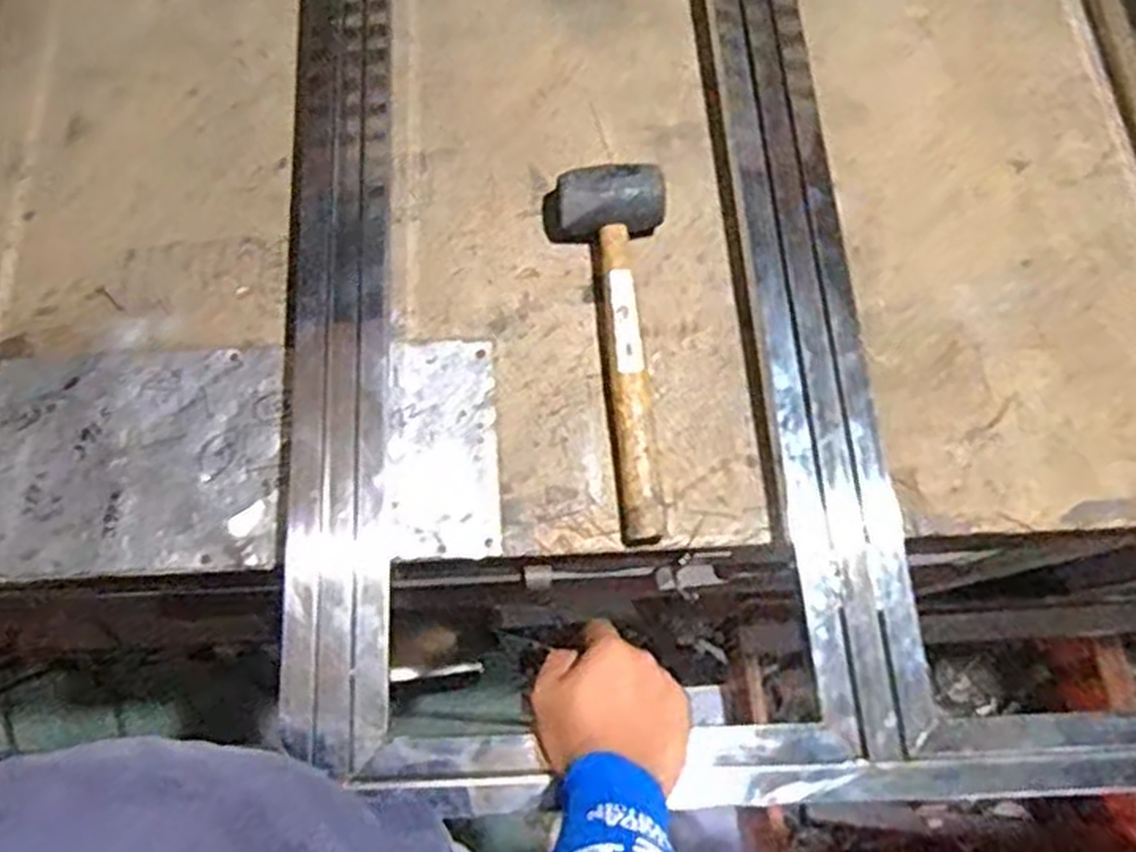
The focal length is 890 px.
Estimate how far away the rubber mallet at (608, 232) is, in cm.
76.8
